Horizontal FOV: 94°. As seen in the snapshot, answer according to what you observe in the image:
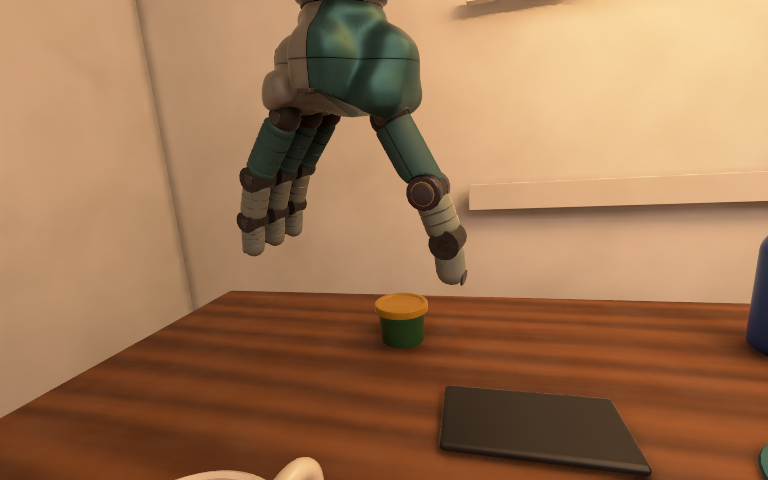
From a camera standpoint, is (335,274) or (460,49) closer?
(460,49)

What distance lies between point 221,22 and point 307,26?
126.7 centimetres

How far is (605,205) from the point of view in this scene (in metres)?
1.053

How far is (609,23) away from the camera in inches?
40.01

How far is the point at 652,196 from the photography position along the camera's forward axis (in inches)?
40.15

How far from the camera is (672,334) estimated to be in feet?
1.353

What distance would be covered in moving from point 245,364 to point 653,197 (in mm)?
1143

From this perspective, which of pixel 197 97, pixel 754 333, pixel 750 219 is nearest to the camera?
pixel 754 333

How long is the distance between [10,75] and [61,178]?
28.6 cm

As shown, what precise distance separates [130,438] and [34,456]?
0.070 m

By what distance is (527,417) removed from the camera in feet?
0.938

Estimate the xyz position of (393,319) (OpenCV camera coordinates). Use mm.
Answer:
(11, 90, 405)

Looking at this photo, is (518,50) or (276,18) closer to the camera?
(518,50)

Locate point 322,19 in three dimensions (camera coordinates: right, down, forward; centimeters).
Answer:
(-5.0, -17.9, 29.0)

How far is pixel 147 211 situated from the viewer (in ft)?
4.496

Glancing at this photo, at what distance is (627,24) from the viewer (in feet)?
3.305

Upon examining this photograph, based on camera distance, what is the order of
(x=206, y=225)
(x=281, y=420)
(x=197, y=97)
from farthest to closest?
(x=206, y=225) > (x=197, y=97) > (x=281, y=420)

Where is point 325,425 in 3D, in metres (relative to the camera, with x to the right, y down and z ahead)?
(-0.050, 0.157, 0.303)

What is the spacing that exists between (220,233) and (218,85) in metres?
0.569

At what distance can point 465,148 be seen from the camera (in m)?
1.178

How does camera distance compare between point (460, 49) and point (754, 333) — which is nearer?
point (754, 333)

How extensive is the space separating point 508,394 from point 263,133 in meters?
0.335

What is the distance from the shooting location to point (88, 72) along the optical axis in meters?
1.164
